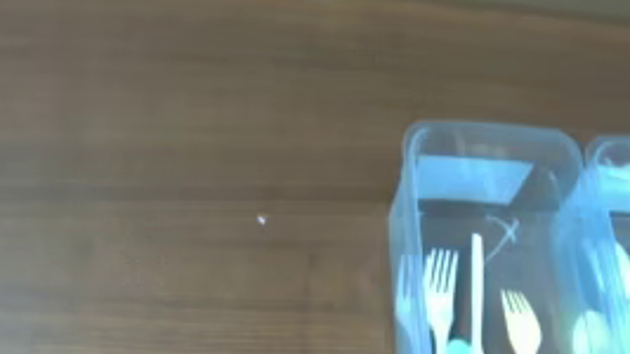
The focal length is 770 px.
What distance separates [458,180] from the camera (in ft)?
1.96

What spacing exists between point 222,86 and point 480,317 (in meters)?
0.29

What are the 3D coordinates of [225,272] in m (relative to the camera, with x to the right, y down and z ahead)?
(-0.067, 0.072, 0.570)

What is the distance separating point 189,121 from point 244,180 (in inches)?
2.82

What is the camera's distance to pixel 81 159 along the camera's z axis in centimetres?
61.0

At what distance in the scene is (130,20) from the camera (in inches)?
27.37

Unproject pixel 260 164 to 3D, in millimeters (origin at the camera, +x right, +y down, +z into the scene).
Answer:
(-44, -9, 628)

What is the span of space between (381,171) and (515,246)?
12.6 centimetres

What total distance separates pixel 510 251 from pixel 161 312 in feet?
0.91

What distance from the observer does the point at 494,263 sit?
0.60 meters

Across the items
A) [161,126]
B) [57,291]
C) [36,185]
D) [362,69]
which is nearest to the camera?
[57,291]

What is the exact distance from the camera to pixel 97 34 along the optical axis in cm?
68.1

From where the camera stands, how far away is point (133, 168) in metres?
0.61

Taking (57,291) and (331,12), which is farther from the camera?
(331,12)

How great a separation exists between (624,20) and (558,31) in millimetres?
77

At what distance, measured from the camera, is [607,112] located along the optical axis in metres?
0.71

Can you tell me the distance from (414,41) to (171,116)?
23.8 centimetres

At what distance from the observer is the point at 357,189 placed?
2.057 ft

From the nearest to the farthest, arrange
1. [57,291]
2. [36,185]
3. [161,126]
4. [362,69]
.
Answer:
[57,291], [36,185], [161,126], [362,69]

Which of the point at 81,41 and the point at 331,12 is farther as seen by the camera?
the point at 331,12

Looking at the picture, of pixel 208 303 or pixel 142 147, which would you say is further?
pixel 142 147

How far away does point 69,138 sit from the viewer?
61.9 centimetres

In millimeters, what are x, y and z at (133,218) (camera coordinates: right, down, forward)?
(-138, 32, 586)
